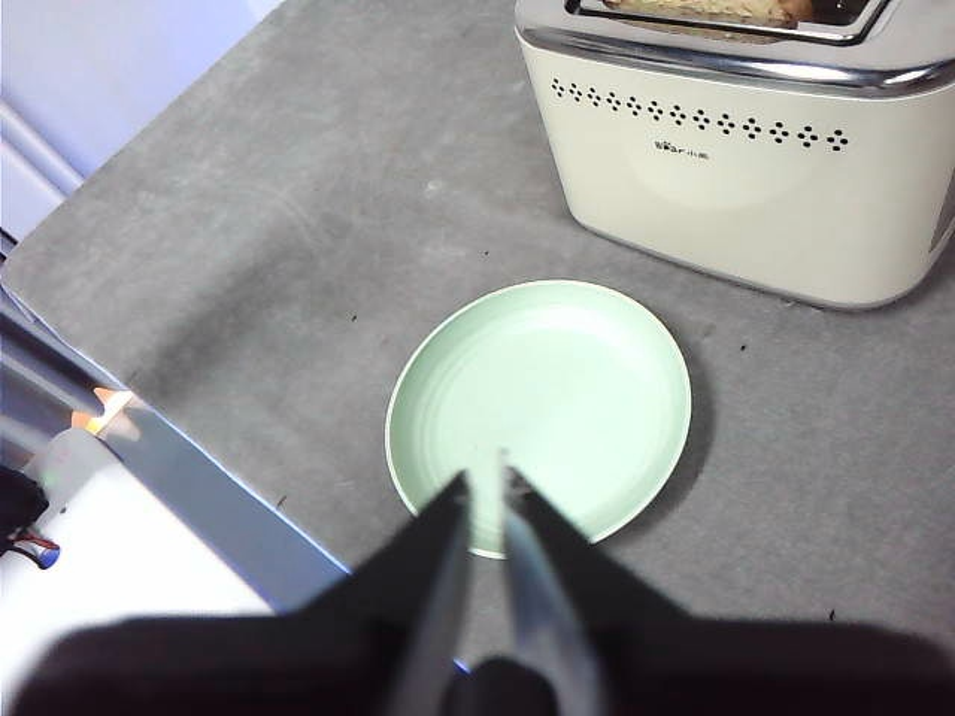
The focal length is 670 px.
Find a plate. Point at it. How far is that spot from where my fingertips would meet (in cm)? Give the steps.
Where the fingertips would meet: pixel (488, 485), depth: about 13.4 cm
Plate: pixel (540, 410), depth: about 44.3 cm
Ahead = object depth - fingertip depth = 44.3 - 13.4 = 30.9 cm
Right of the fingertips: about 3.4 cm
Down from the fingertips: about 1.0 cm
Total distance = sqrt(ahead^2 + right^2 + down^2) = sqrt(30.9^2 + 3.4^2 + 1.0^2) = 31.1 cm
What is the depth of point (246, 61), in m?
0.84
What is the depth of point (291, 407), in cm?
51.9
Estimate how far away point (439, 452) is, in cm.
44.8
